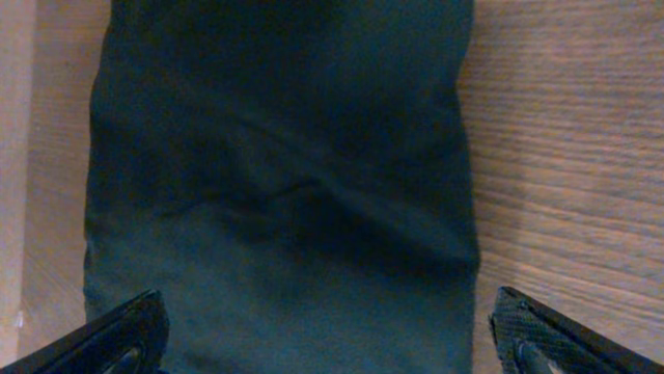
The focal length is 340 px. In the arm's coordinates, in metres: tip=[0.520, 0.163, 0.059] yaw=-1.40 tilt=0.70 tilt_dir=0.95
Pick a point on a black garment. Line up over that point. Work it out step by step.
Black garment: at (280, 209)
Going straight down, the gripper lands at: (374, 282)
Offset right in the image ≈ -0.037 m
Offset up in the image ≈ 0.026 m
Image right, in the arm's axes = (cos(yaw), sin(yaw)) = (cos(-1.40), sin(-1.40)) = (0.170, -0.985)
Image up, in the arm's axes = (-sin(yaw), cos(yaw)) = (0.985, 0.170)
Move = offset right × image right + offset up × image up = -0.037 × (0.170, -0.985) + 0.026 × (0.985, 0.170) = (0.019, 0.041) m
New position = tip + move = (0.520, 0.163) + (0.019, 0.041) = (0.539, 0.204) m
Length of the move = √(0.019² + 0.041²) = 0.045 m
Lined up already (within 0.02 m)? 0.045 ≥ 0.02, so no
